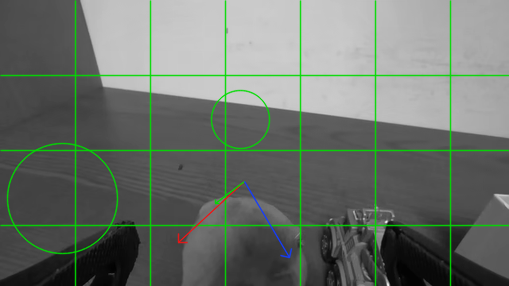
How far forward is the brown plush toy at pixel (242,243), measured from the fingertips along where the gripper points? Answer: 2.9 inches.
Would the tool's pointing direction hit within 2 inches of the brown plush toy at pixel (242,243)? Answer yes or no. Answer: No.
